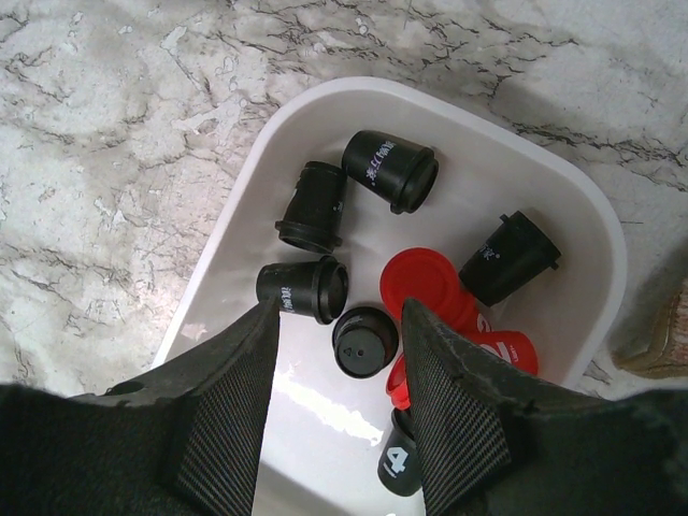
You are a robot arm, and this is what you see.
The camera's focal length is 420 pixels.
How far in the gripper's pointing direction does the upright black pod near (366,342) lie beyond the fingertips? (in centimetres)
1.7 cm along the approach axis.
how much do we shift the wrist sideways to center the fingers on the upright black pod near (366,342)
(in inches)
Should be 0.6 in right.
